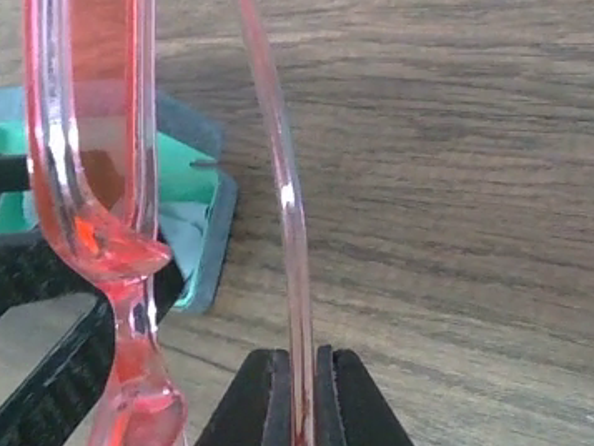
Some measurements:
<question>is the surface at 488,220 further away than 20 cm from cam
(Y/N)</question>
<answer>Y</answer>
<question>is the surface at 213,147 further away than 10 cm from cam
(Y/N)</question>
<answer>Y</answer>
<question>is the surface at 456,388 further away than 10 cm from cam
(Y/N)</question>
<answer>Y</answer>
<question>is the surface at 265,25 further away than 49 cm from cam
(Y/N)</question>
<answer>N</answer>
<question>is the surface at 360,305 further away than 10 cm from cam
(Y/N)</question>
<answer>Y</answer>
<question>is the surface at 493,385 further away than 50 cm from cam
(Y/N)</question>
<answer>N</answer>
